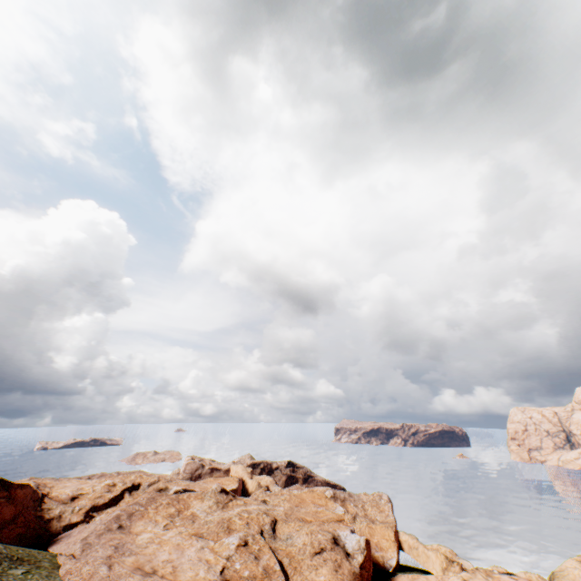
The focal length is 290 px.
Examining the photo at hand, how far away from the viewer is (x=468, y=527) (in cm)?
6975

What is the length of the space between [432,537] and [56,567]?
230ft

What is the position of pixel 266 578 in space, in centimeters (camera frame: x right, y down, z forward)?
(-243, 2911, 2934)

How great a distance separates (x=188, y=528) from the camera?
4097 centimetres

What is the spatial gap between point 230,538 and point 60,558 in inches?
727

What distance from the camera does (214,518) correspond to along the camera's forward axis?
145 ft

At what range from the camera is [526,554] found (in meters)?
57.4

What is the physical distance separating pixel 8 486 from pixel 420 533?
3109 inches

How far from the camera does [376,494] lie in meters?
68.0

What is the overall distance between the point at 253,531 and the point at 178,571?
10095 mm

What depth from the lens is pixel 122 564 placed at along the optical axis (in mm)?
28781

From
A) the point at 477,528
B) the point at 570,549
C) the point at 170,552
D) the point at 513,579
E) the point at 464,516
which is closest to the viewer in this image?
the point at 513,579

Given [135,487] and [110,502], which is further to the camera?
[135,487]

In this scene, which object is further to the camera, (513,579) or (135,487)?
(135,487)

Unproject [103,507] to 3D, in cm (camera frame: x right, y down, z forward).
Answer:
(-3458, 3994, 5359)

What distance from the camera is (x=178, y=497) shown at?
52812mm

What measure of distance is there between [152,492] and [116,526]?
55.0 ft

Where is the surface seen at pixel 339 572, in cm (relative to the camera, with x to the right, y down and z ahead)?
(518, 3006, 3098)

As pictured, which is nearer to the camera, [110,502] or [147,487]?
[110,502]

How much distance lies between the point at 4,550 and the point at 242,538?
934 inches

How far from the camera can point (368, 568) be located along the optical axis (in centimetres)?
3281

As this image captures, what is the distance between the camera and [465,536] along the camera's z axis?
6531 cm

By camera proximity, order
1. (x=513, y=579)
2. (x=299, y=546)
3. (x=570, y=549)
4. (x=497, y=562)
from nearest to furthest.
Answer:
(x=513, y=579)
(x=299, y=546)
(x=497, y=562)
(x=570, y=549)
